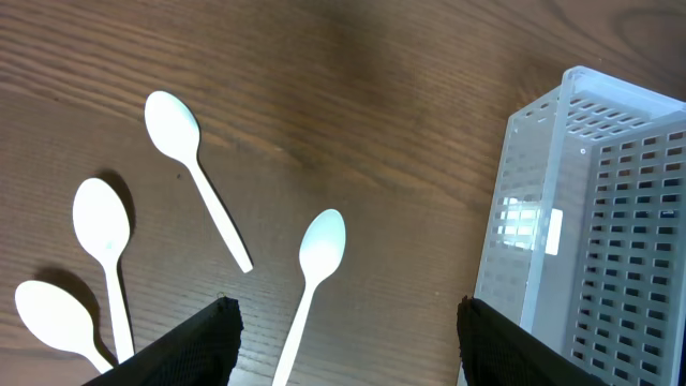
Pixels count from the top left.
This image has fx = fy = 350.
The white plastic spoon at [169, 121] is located 0.26 meters from the end effector's fingertips.
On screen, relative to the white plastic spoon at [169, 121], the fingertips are lower.
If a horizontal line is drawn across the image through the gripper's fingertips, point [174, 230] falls above it.
